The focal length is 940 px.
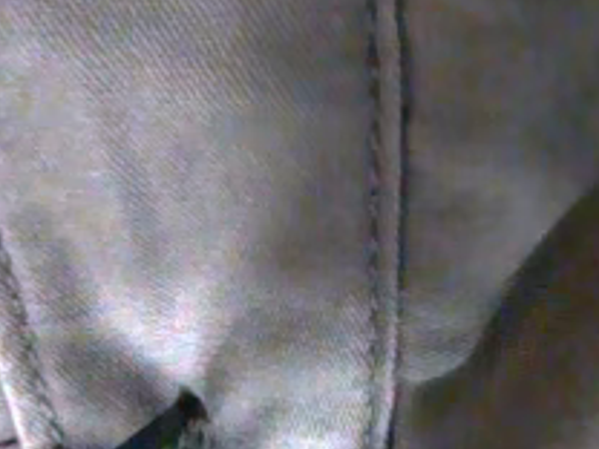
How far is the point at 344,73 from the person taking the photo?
0.269 ft

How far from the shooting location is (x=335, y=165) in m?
0.087

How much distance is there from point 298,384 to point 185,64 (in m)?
0.035

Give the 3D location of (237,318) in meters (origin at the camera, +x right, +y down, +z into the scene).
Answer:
(-0.006, 0.009, 0.097)

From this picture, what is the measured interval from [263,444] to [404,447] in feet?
0.049

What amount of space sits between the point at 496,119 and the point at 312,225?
0.067ft

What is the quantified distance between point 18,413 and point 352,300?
39 millimetres

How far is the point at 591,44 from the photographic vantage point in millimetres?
77

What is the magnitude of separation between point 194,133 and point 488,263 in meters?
0.031

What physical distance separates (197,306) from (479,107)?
3.5cm

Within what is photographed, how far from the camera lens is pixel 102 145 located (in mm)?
91

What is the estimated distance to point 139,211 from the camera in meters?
0.094

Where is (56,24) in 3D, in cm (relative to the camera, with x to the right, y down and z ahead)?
(-2.0, -1.7, 8.5)

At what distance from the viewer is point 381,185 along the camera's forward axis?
8.7 cm

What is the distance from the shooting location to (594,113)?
0.266ft

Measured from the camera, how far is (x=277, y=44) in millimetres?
82

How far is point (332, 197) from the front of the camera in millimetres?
89

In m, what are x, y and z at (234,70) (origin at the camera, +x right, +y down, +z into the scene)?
(-0.005, -0.014, 0.084)
